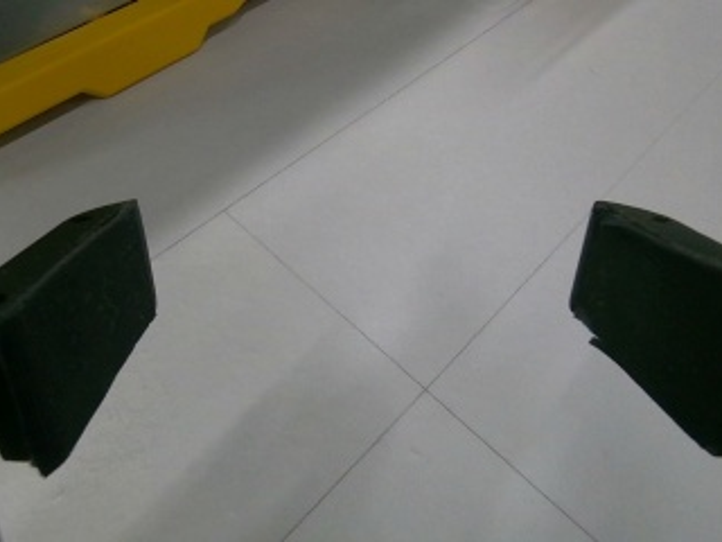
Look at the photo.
* **d(the surface at x=368, y=213, the surface at x=168, y=339):** 8 centimetres.
* **the surface at x=368, y=213 depth from viewpoint:** 17 centimetres.
* **the surface at x=693, y=312 to the surface at x=375, y=93 dist:** 17 centimetres.
* **the surface at x=238, y=206–the surface at x=177, y=482 distance:** 9 centimetres.
* **the surface at x=238, y=206 vs the surface at x=177, y=482 closest:** The surface at x=177, y=482.
* **nearer the camera, the surface at x=693, y=312 or the surface at x=168, y=339:** The surface at x=693, y=312.
